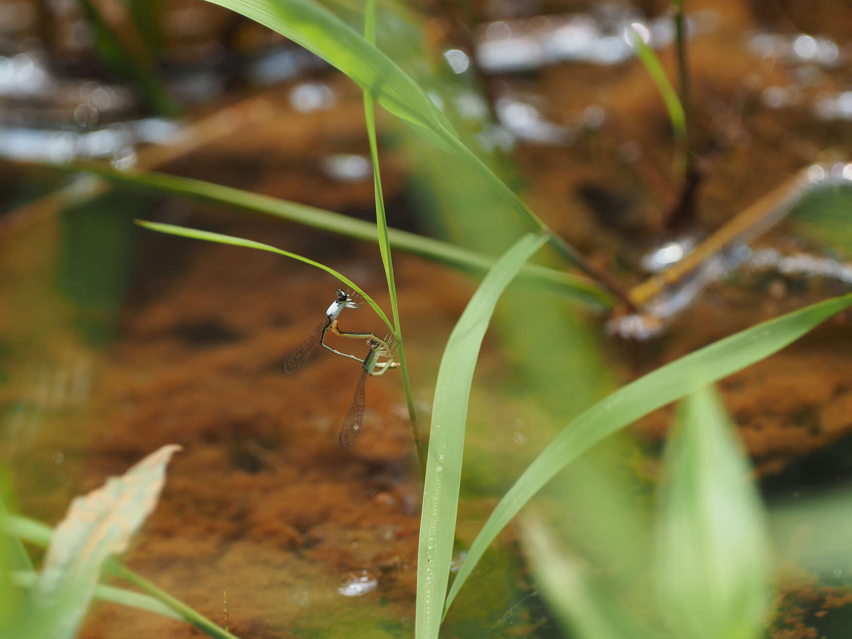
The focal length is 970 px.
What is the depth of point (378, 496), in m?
0.210
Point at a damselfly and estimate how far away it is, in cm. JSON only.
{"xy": [359, 398], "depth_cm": 21.4}
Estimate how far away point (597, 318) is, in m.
0.247
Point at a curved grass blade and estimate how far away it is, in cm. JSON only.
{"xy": [352, 227], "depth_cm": 20.8}
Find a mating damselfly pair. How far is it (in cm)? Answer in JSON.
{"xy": [368, 363], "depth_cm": 21.5}
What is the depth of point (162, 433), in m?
0.235
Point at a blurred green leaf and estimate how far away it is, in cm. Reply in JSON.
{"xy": [665, 96], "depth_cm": 24.6}
